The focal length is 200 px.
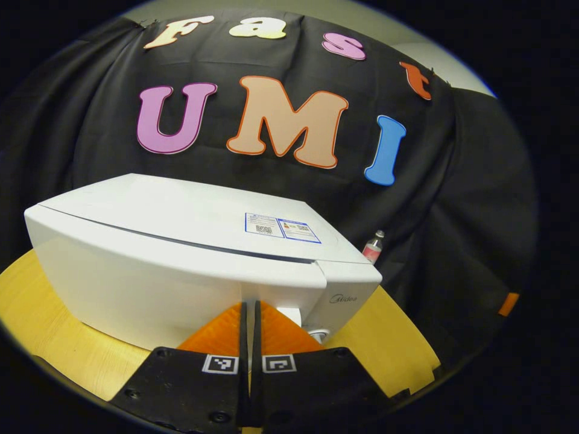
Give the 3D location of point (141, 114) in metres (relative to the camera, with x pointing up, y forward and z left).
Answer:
(0.420, 0.428, 0.485)

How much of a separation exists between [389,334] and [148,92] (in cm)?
109.8

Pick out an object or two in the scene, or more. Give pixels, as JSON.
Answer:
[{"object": "pale wooden table", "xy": [46, 326]}]

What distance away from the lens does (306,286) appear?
13.3cm

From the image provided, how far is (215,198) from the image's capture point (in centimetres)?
26.1

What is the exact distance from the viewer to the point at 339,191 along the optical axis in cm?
62.1

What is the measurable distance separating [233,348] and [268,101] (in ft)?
2.06

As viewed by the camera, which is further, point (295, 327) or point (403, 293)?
point (403, 293)

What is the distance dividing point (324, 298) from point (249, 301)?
0.07 meters

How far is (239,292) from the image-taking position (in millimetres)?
122

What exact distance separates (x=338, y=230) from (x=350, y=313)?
0.51 meters

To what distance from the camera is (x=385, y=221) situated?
64.9cm

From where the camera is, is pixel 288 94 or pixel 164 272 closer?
pixel 164 272

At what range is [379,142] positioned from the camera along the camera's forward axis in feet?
1.86

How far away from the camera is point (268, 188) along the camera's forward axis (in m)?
0.60

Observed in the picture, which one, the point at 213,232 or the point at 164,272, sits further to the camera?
the point at 213,232

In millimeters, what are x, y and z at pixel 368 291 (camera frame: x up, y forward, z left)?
(-80, 165, -81)

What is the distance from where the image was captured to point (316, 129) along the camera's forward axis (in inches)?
21.25
